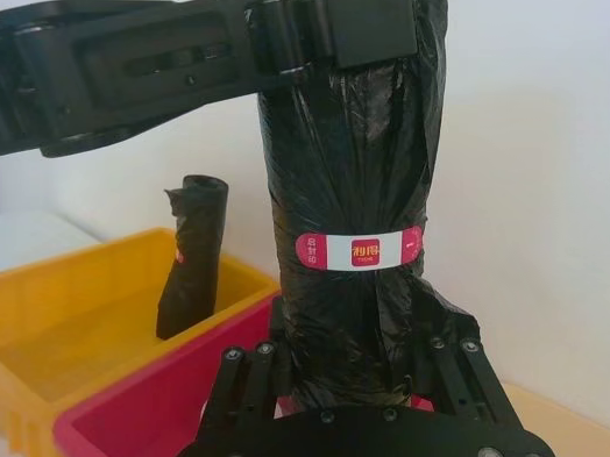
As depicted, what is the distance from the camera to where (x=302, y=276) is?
0.447ft

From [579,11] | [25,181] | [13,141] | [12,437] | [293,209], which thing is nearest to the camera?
[13,141]

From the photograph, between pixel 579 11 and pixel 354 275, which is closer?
pixel 354 275

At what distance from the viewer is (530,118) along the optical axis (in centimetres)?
30.8

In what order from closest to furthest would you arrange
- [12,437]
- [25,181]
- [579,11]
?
[579,11] → [12,437] → [25,181]

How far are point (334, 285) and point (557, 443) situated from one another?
0.307m

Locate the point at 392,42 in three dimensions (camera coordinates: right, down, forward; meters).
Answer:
(0.019, -0.041, 0.099)

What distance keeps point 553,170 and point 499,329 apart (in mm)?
133

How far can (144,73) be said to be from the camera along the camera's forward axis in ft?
0.342

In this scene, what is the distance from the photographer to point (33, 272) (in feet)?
1.359

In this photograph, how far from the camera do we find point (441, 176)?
0.355 metres

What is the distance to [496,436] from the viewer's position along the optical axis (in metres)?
0.106

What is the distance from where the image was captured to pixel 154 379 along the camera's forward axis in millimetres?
320

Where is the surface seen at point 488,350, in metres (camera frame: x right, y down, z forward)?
(0.151, 0.101, 0.368)

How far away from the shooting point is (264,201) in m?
0.461

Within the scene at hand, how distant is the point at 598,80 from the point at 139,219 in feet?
1.649

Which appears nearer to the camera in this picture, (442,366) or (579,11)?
(442,366)

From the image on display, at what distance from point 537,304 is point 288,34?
12.40 inches

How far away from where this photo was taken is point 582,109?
288 mm

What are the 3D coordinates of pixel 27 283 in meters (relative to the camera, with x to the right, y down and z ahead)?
(-0.244, 0.048, 0.413)

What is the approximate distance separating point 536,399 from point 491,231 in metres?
0.132

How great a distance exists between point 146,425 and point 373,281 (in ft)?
0.878

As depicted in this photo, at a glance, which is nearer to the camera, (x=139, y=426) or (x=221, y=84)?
(x=221, y=84)
